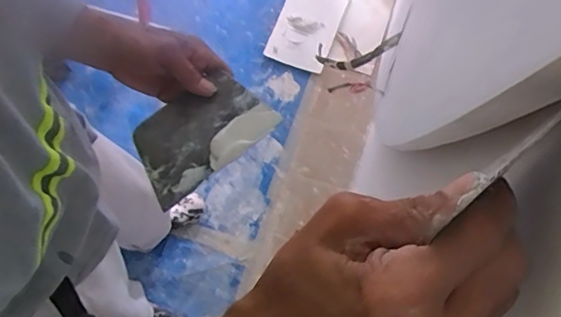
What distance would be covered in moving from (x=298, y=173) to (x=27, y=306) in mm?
1189

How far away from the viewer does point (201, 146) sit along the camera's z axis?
0.50 m

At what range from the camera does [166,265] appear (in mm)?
1464

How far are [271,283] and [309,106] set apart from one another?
1514 millimetres

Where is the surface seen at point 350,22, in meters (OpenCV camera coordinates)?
(0.262, -0.502, 1.875)

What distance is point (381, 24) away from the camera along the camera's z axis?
6.182 feet

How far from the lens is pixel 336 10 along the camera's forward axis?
1879 millimetres

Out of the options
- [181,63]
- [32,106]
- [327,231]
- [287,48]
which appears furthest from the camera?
[287,48]

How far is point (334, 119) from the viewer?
1701mm

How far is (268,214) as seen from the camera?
62.00 inches

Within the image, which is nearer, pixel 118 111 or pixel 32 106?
pixel 32 106

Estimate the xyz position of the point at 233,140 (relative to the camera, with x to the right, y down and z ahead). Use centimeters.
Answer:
(-4.5, -1.7, 49.1)

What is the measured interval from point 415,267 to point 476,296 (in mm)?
30

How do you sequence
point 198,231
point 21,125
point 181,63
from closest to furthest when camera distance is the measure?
point 21,125, point 181,63, point 198,231

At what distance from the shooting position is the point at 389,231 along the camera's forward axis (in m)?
0.22

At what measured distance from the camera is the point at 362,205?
0.711 ft

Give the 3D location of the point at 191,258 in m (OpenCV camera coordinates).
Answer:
(-0.263, 0.294, 1.491)

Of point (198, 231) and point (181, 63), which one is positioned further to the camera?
point (198, 231)

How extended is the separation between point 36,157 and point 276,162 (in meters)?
1.25

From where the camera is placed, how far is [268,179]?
1616 mm

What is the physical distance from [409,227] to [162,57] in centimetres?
34.8

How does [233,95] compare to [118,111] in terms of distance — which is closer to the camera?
[233,95]

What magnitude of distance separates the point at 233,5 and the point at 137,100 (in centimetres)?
52.7
